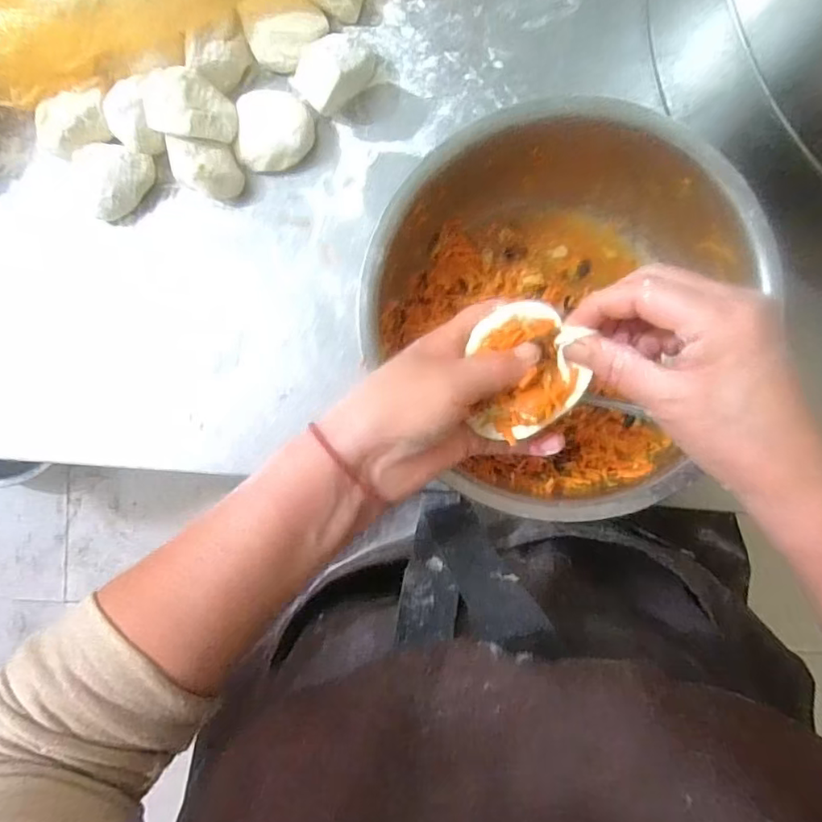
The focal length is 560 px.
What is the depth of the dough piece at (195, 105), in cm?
39.0
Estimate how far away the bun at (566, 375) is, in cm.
29.5
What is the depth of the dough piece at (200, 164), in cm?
40.6
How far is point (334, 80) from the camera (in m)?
0.379
